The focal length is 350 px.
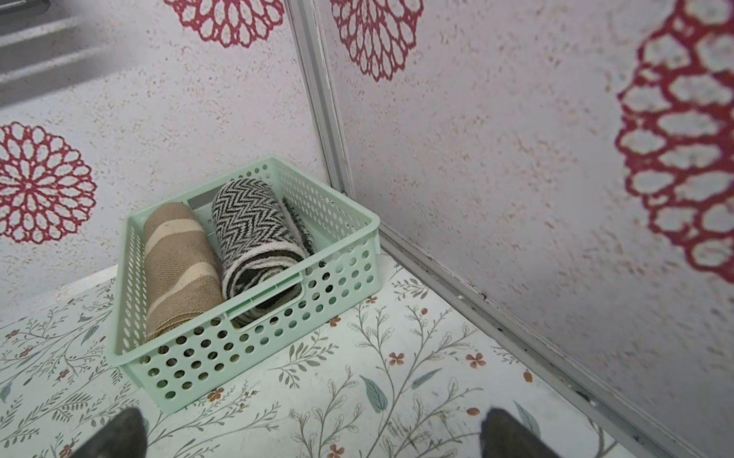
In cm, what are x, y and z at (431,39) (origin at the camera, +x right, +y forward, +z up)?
(5.7, 34.1, 16.6)

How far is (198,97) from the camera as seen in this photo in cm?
51.6

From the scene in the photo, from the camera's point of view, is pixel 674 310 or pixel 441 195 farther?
pixel 441 195

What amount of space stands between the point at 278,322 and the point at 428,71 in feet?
0.891

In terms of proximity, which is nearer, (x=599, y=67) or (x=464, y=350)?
(x=599, y=67)

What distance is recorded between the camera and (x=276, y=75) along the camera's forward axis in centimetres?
56.4

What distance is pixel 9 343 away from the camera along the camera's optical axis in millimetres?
412

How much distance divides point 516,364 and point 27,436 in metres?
0.450

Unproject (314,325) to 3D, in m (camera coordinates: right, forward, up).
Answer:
(-0.054, 0.337, -0.090)

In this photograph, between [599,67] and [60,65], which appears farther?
[60,65]

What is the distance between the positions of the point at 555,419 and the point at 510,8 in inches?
10.33

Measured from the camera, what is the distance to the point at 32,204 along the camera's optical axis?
44.8cm

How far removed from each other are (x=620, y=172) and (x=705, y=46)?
71 millimetres

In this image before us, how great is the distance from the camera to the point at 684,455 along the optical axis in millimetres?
267

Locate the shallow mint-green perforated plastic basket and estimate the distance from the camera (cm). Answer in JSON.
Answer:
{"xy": [252, 354], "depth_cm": 30.7}

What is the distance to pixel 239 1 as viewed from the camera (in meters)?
0.501

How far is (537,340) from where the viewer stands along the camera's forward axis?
13.91 inches

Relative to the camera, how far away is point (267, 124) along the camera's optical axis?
58.3cm

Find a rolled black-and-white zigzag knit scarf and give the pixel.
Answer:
[252,231]
